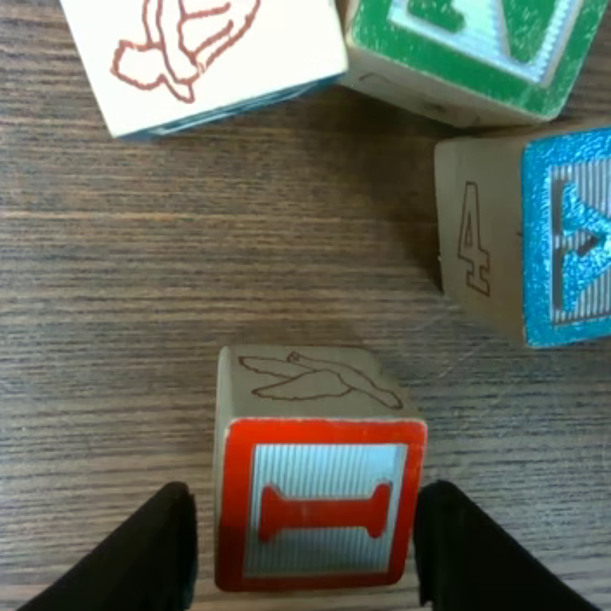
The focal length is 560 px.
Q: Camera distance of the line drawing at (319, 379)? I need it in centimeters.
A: 9.3cm
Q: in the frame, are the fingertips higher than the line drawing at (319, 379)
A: no
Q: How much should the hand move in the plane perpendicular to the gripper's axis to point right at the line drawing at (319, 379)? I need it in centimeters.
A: 0.2cm right; 2.1cm up
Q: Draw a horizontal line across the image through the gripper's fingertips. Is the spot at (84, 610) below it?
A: yes
